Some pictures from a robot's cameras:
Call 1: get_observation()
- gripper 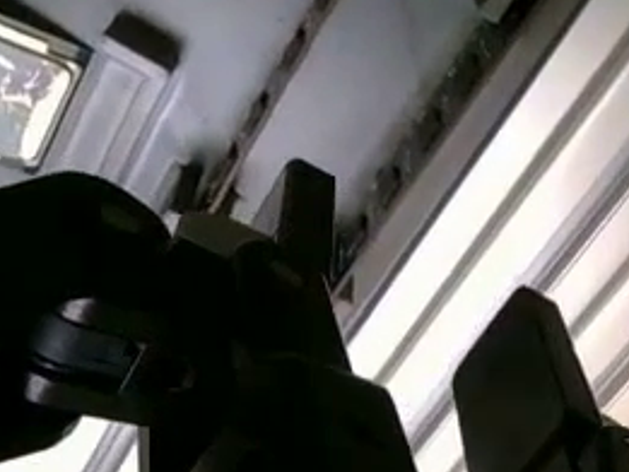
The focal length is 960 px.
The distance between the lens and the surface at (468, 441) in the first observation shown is 14.0 cm.
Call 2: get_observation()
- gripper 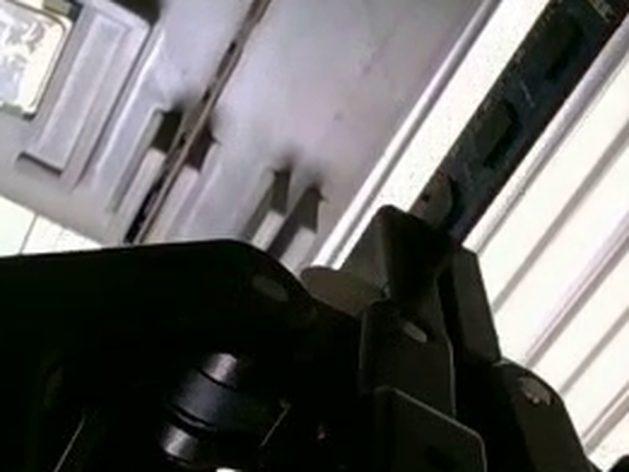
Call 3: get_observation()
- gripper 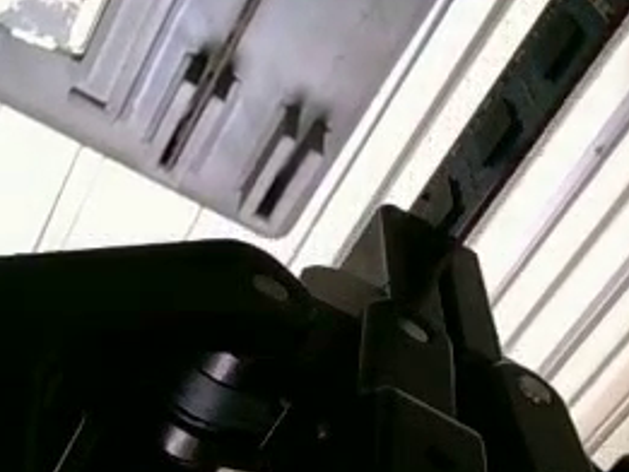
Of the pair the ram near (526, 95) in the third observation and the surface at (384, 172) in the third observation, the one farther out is the surface at (384, 172) in the third observation.
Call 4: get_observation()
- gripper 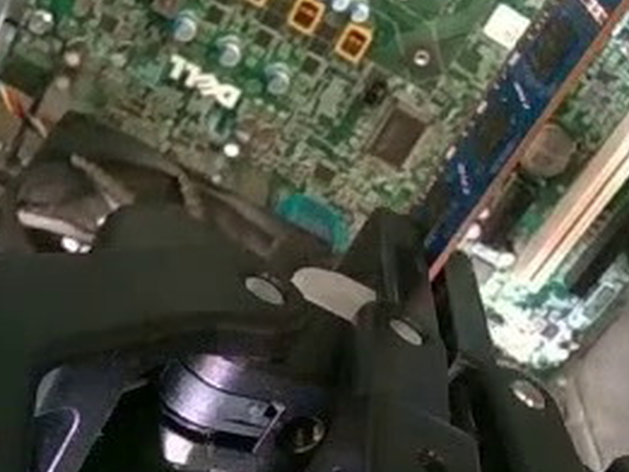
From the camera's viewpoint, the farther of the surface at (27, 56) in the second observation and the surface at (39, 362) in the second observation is the surface at (27, 56) in the second observation.
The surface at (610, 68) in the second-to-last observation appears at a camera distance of 32.3 cm.
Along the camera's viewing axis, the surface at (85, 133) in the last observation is 28.8 cm out.
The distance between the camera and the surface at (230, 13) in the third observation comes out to 31.6 cm.
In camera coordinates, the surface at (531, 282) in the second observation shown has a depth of 30.0 cm.
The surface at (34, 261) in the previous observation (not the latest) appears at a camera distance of 9.6 cm.
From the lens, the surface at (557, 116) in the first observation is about 24.0 cm away.
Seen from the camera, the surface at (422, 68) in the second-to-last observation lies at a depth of 32.6 cm.
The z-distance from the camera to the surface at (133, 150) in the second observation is 27.6 cm.
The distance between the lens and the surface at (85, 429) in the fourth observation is 9.5 cm.
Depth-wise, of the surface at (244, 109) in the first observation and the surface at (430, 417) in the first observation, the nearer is the surface at (244, 109) in the first observation.
